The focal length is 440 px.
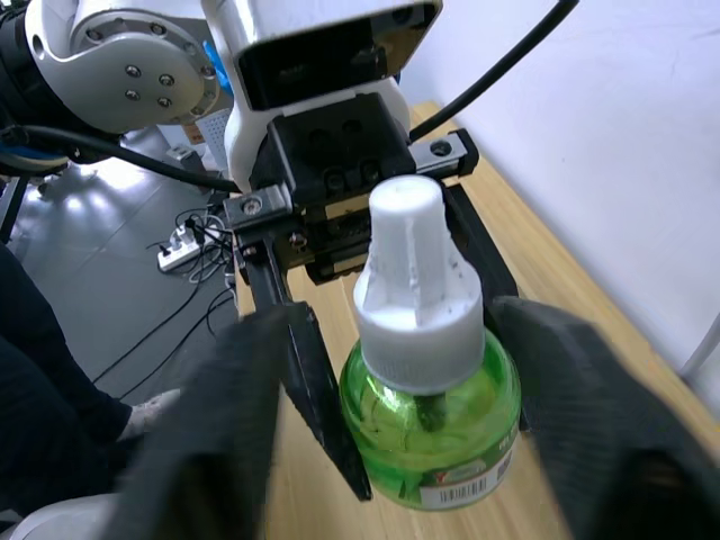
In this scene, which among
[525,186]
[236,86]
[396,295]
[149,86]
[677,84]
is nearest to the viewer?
[396,295]

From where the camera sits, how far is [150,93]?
7.78 inches

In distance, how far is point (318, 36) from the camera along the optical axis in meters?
0.093

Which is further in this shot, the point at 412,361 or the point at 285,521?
the point at 285,521

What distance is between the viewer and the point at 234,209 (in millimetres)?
129

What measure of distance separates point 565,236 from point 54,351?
88.1 centimetres

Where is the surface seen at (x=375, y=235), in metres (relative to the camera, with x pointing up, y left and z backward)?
(0.006, -0.002, -0.082)

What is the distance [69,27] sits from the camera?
0.177 metres

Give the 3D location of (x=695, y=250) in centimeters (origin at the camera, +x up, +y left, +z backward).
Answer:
(1.0, -20.7, -27.0)

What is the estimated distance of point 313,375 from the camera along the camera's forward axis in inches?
4.21

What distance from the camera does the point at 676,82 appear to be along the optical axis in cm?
24.8

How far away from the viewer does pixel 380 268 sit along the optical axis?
3.30 inches

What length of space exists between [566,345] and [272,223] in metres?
0.088

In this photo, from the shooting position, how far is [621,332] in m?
0.332

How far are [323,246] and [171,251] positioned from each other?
4.866ft

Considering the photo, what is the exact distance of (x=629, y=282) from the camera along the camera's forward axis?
342mm

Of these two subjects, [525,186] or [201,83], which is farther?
[525,186]

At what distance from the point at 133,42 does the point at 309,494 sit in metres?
0.274

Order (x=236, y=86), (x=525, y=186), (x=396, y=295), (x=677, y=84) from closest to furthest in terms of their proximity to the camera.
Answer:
1. (x=396, y=295)
2. (x=236, y=86)
3. (x=677, y=84)
4. (x=525, y=186)

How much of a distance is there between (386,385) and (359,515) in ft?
0.735

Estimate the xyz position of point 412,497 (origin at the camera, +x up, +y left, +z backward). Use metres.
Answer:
(-0.052, -0.011, -0.099)

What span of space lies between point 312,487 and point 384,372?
0.241m
